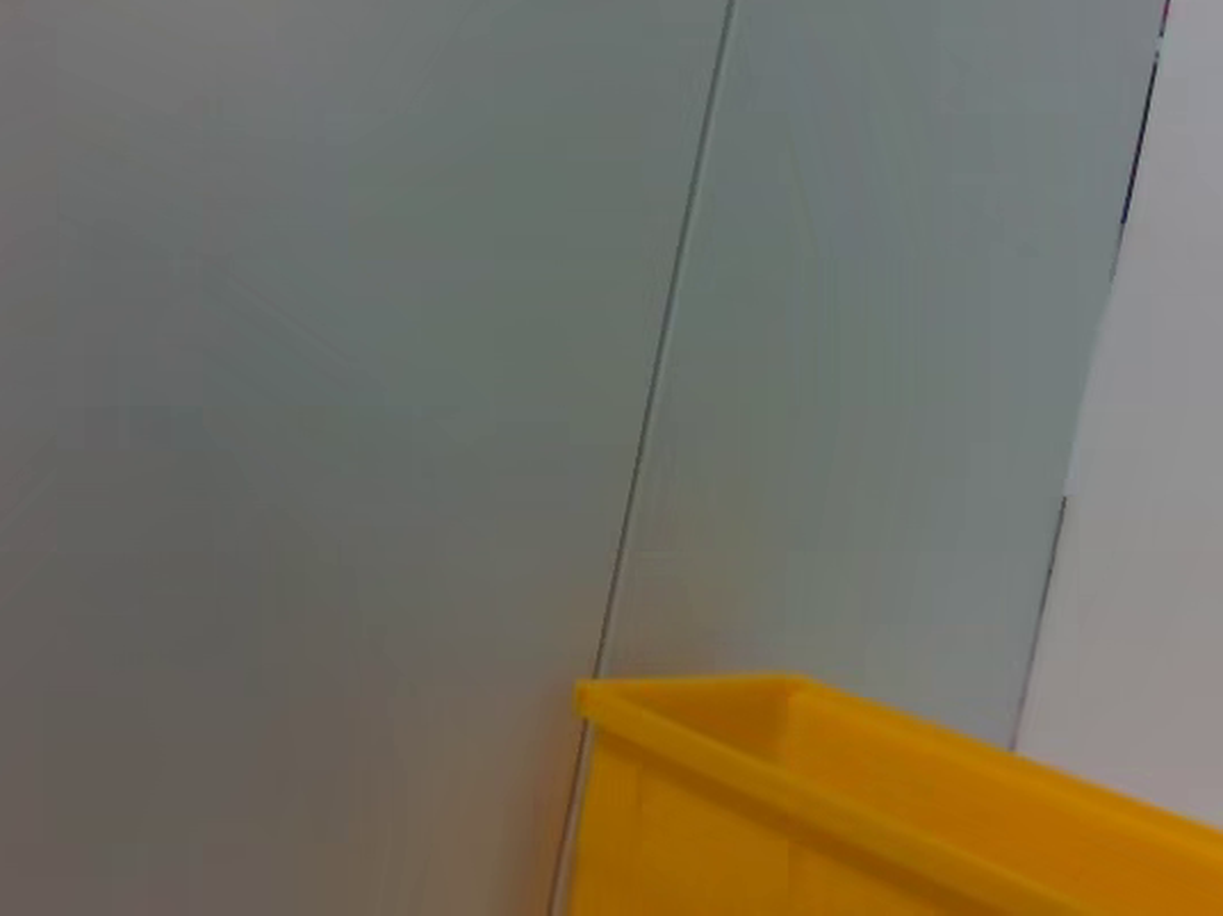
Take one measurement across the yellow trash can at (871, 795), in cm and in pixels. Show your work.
True size: about 18.6 cm
Opposite edges: (584, 795), (1117, 795)
Size in the image = 1117 - 584 = 533 px
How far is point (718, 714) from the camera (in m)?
0.538
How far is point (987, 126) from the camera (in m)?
0.674
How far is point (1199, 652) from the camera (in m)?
0.758
